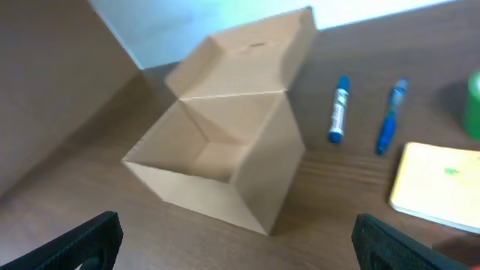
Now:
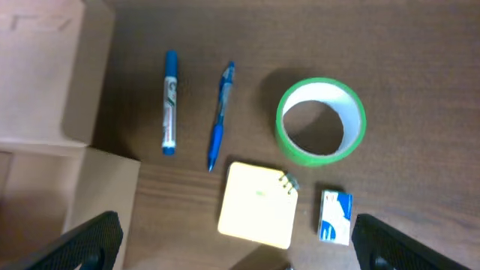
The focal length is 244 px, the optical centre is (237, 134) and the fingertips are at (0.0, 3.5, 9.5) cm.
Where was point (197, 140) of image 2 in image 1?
[365, 135]
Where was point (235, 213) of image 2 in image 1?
[414, 188]
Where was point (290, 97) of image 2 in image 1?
out of view
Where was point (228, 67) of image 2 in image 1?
[400, 80]
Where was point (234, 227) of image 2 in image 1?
[414, 202]
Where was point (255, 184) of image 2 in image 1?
[441, 163]
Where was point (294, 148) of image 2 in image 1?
out of view
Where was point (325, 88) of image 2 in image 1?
out of view
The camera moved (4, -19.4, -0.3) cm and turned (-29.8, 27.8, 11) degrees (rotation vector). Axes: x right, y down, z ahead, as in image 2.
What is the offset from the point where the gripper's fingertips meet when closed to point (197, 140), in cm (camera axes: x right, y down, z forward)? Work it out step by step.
Match in image 1: (365, 135)
Lens distortion: small
Corrected for the turn = (365, 135) rotated by (29.8, -27.8, -11) degrees = (229, -13)
Disparity in y = -13 - 140 = -153 px
Pixels from centre = -13 - 134 = -147 px
Depth = (focal length × move down - pixels from centre × move ahead) / disparity = (244 × (-19.4) - (-147) × (-0.3)) / (-153) = (-4733.6 - 44.1) / (-153) = -4777.7 / (-153) = 31.2 cm
Right of the camera = (x - centre x) × depth / focal length = (197 - 237) × 31.2 / 244 = -5.1 cm
Down from the camera = (y - centre y) × depth / focal length = (140 - 134) × 31.2 / 244 = 0.8 cm
From the fingertips = (right, down, depth) - fingertips = (-5.1, 0.8, 31.2) - (0.0, 3.5, 9.5) = (-5.1, -2.7, 21.7) cm
Would the fingertips close on that exact spot? no
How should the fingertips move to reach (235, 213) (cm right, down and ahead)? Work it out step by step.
Match in image 1: (414, 188)
Lens distortion: small
Corrected for the turn = (414, 188) rotated by (29.8, -27.8, -11) degrees = (269, 38)
Disparity in y = 38 - 213 = -175 px
Pixels from centre = 38 - 134 = -96 px
Depth = (focal length × move down - pixels from centre × move ahead) / disparity = (244 × (-19.4) - (-96) × (-0.3)) / (-175) = (-4733.6 - 28.8) / (-175) = -4762.4 / (-175) = 27.2 cm
Right of the camera = (x - centre x) × depth / focal length = (235 - 237) × 27.2 / 244 = -0.2 cm
Down from the camera = (y - centre y) × depth / focal length = (213 - 134) × 27.2 / 244 = 8.8 cm
From the fingertips = (right, down, depth) - fingertips = (-0.2, 8.8, 27.2) - (0.0, 3.5, 9.5) = (-0.2, 5.3, 17.7) cm
Would the fingertips close on that exact spot? no
